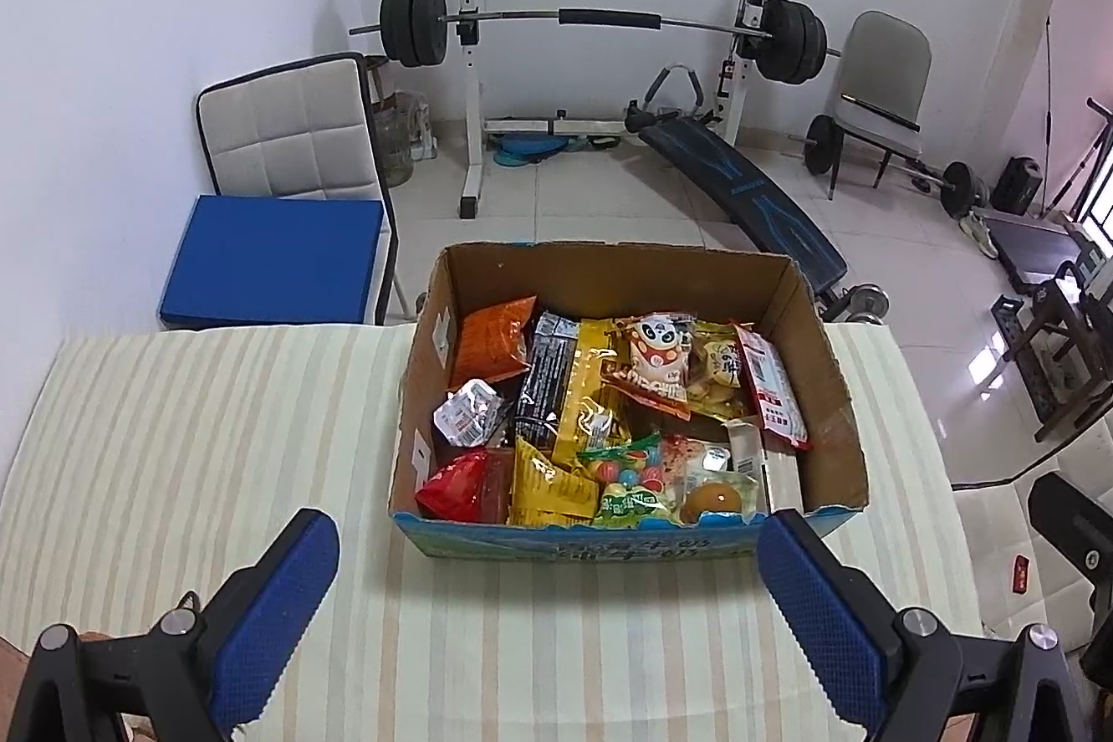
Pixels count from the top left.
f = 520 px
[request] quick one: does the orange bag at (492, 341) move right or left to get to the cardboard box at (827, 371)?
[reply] right
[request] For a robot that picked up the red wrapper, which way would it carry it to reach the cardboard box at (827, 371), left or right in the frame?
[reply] right
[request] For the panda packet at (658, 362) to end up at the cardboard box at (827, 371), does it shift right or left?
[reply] right
